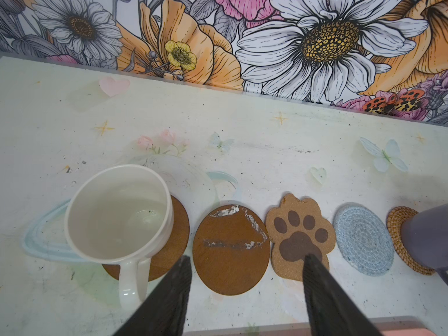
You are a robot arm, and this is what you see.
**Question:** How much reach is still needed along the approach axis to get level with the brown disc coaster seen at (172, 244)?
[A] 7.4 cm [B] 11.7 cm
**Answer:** [B]

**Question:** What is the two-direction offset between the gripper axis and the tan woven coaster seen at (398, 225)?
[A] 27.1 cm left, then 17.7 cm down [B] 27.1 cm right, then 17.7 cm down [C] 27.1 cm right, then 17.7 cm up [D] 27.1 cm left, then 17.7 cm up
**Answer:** [B]

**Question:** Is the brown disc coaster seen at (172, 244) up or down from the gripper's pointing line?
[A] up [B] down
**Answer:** [B]

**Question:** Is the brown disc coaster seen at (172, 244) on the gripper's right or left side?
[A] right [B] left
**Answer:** [B]

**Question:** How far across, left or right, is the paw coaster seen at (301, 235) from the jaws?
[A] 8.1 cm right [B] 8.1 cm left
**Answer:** [A]

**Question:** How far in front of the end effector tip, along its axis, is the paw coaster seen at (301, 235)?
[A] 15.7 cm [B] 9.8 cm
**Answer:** [A]

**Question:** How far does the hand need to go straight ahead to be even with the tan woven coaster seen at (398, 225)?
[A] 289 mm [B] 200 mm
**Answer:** [B]

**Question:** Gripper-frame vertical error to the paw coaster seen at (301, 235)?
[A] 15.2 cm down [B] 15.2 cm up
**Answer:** [A]

